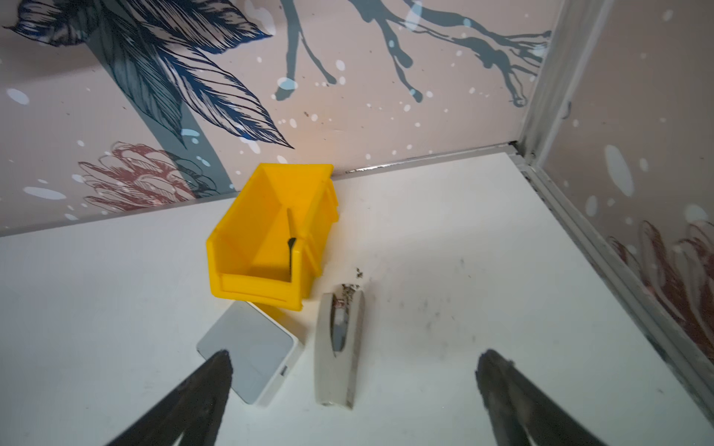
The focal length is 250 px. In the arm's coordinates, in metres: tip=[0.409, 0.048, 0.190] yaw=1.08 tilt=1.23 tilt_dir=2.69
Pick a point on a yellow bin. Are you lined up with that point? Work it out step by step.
Yellow bin: pixel (281, 214)
Spot straight below the gripper: (379, 427)
Gap right in the picture ≈ -0.141 m
Gap up in the picture ≈ 0.262 m
Picture right, in the arm's axes = (cos(yaw), sin(yaw)) = (cos(1.08), sin(1.08)) = (0.471, 0.882)
Picture up, in the arm's axes = (-sin(yaw), cos(yaw)) = (-0.882, 0.471)
Move = gap right × picture right + gap up × picture up = -0.141 × (0.471, 0.882) + 0.262 × (-0.882, 0.471) = (-0.297, -0.001) m
Target = tip + move = (0.409, 0.048) + (-0.297, -0.001) = (0.112, 0.047) m
Length of the move = √((-0.297)² + (-0.001)²) = 0.297 m
Lined up (within 0.02 m)? 0.297 ≥ 0.02, so no
